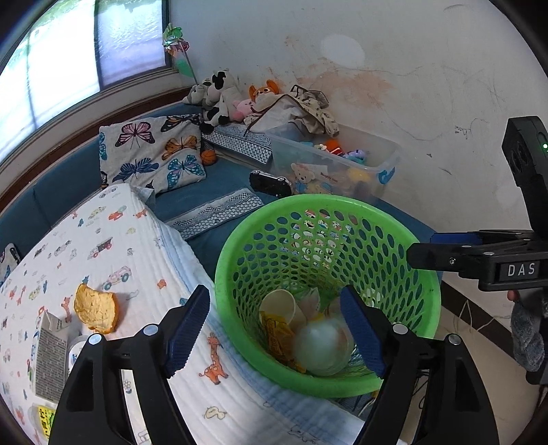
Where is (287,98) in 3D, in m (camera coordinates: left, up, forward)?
(-0.059, 0.570, 0.760)

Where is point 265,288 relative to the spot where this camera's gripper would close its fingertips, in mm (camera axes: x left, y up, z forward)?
(14, -64, 233)

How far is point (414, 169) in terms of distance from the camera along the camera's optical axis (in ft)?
2.113

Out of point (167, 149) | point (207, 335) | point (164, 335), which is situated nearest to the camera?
point (164, 335)

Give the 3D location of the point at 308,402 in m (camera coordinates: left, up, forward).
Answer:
(-0.029, -0.139, 0.131)

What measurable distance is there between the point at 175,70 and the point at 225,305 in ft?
6.873

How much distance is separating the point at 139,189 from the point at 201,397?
0.490 meters

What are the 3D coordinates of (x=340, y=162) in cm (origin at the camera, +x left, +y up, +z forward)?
(-18.7, 19.6, 53.8)

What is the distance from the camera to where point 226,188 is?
0.908 meters

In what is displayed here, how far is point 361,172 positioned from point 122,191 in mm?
610

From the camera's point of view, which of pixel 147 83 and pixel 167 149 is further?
pixel 147 83

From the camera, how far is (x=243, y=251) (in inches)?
10.48

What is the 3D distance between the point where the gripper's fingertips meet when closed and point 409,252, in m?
0.102

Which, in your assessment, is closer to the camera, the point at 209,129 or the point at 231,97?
the point at 231,97

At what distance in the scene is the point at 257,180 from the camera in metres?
0.823

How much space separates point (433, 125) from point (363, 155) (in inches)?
12.25

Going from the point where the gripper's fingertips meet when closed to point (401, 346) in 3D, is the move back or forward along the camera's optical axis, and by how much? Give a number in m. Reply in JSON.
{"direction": "back", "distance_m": 0.070}

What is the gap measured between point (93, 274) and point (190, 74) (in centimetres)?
149.7

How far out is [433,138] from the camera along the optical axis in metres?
0.523

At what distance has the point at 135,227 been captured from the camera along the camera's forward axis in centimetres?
28.7

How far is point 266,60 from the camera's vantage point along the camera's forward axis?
0.803m

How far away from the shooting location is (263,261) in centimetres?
32.7

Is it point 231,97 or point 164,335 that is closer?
point 164,335

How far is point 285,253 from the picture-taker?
1.181ft

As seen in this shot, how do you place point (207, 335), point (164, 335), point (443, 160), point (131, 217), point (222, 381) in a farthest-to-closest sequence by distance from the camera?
point (443, 160)
point (131, 217)
point (207, 335)
point (222, 381)
point (164, 335)

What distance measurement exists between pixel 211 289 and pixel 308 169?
22.20 inches

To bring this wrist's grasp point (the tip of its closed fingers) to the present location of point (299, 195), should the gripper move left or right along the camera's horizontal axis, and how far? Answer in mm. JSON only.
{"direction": "right", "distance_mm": 40}
